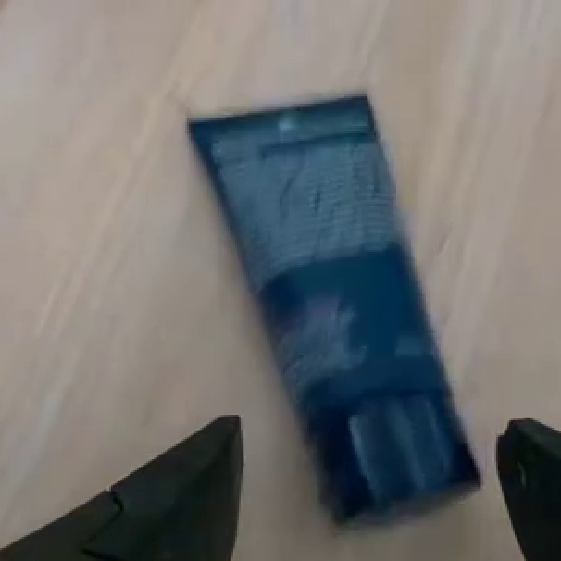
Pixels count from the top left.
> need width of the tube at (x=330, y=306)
30 millimeters
